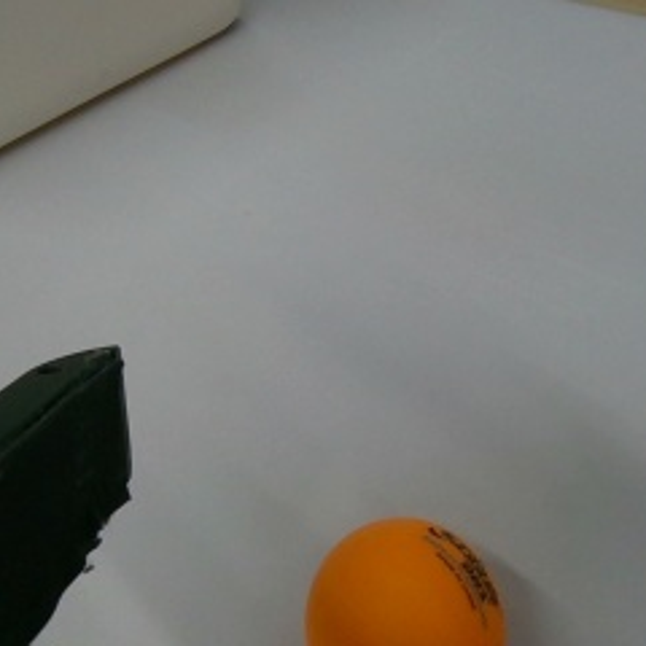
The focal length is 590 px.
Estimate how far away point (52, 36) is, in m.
0.265
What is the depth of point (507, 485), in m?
0.154
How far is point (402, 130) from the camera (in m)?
0.263
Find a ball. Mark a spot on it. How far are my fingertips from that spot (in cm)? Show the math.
Where the fingertips would meet: pixel (397, 356), depth ≈ 11.2 cm
Ball: pixel (405, 588), depth ≈ 10.8 cm
Ahead = object depth − fingertip depth = 10.8 − 11.2 = -0.4 cm
Right of the fingertips ≈ 0.1 cm
Down from the fingertips ≈ 4.2 cm
Straight-line distance = √(ahead² + right² + down²) = √((-0.4)² + 0.1² + 4.2²) = 4.2 cm
